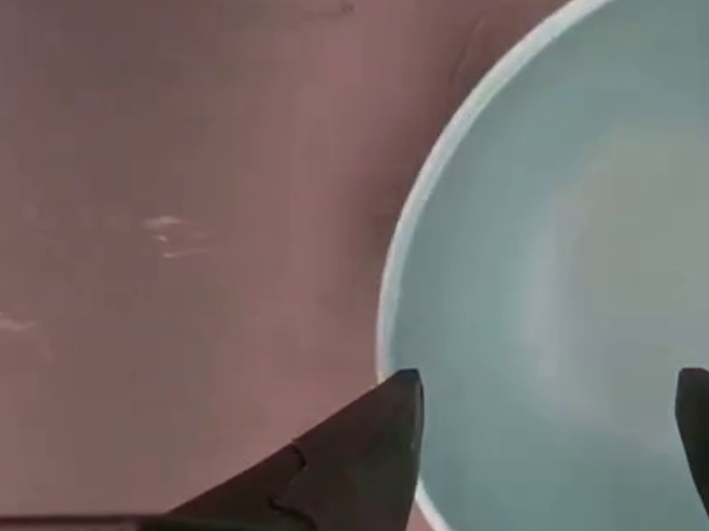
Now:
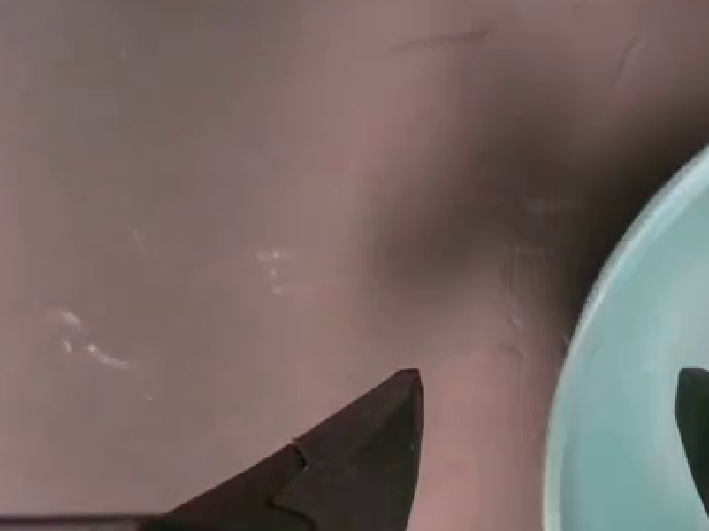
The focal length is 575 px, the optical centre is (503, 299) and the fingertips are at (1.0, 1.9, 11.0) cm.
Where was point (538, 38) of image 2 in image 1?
[399, 12]
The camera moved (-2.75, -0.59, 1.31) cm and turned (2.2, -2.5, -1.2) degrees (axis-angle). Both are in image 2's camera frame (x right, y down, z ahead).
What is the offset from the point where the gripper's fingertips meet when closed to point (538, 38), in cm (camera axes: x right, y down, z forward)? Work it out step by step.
Same point in image 1: (399, 12)
Lens distortion: small
Corrected for the turn = (399, 12) rotated by (-2.2, 2.5, 1.2) degrees = (432, 39)
Disparity in x = 432 - 538 = -106 px
Pixels from centre = 432 - 503 = -71 px
Depth = (focal length * move right - pixels from centre * move ahead) / disparity = (575 * (-2.75) - (-71) * 1.31) / (-106) = (-1581.25 - (-93.01)) / (-106) = -1488.24 / (-106) = 14.0 cm
Right of the camera = (x - centre x) * depth / focal length = (538 - 503) * 14.0 / 575 = 0.9 cm
Down from the camera = (y - centre y) * depth / focal length = (38 - 299) * 14.0 / 575 = -6.4 cm
Offset = (right, down, depth) - fingertips = (0.9, -6.4, 14.0) - (1.0, 1.9, 11.0) = (-0.1, -8.3, 3.0) cm
Between the fingers? no
